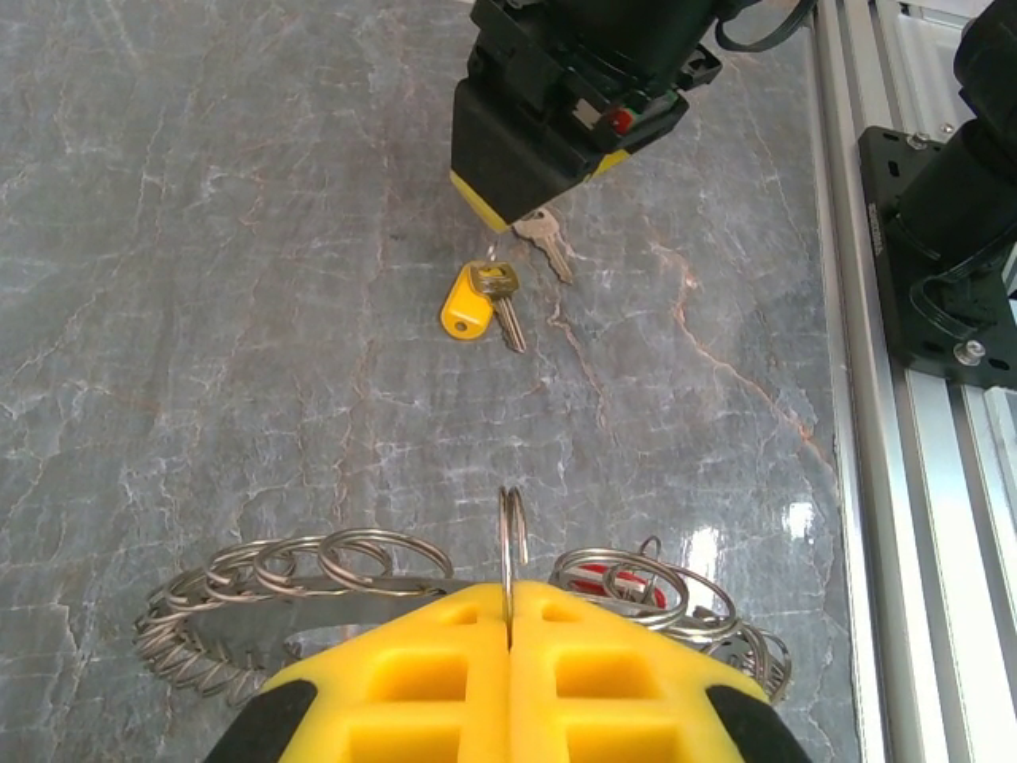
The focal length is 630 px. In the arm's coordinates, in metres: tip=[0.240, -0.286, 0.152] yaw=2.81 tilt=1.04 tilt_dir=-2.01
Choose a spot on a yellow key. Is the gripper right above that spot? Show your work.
Yellow key: at (467, 310)
Spot straight below the gripper: (446, 713)
Gap right in the image ≈ 0.002 m
Gap up in the image ≈ 0.168 m
Image right, in the arm's axes = (cos(yaw), sin(yaw)) = (cos(2.81), sin(2.81)) = (-0.946, 0.326)
Image up, in the arm's axes = (-sin(yaw), cos(yaw)) = (-0.326, -0.946)
Move = gap right * image right + gap up * image up = 0.002 * (-0.946, 0.326) + 0.168 * (-0.326, -0.946) = (-0.057, -0.158) m
New position = tip + move = (0.240, -0.286) + (-0.057, -0.158) = (0.183, -0.444) m
Distance to move = sqrt((-0.057)^2 + (-0.158)^2) = 0.168 m
Lined up (within 0.02 m)? 0.168 >= 0.02, so no
